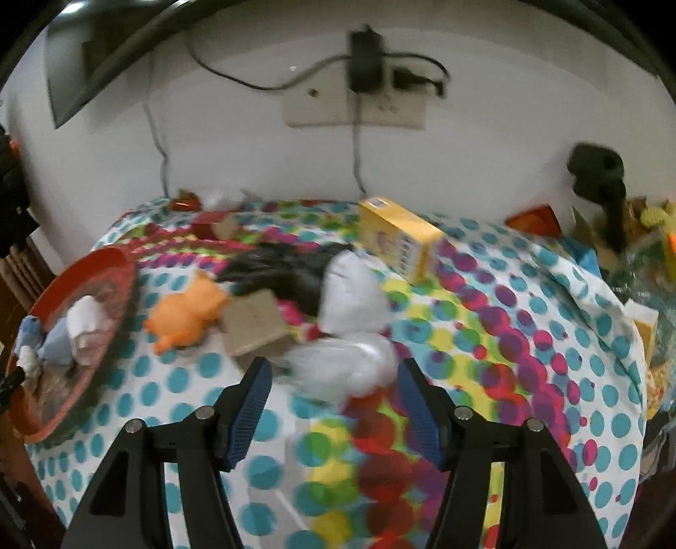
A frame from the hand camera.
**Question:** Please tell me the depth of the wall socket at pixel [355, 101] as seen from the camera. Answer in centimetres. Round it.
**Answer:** 24

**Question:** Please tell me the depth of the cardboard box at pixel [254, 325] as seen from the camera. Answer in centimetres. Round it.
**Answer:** 16

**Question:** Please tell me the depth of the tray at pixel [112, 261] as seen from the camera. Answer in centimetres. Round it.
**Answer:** 30

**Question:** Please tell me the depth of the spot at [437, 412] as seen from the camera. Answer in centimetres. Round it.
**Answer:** 7

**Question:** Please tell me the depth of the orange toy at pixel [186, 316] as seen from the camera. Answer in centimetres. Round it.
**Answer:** 18

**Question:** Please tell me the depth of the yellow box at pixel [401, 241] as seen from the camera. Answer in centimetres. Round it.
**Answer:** 22

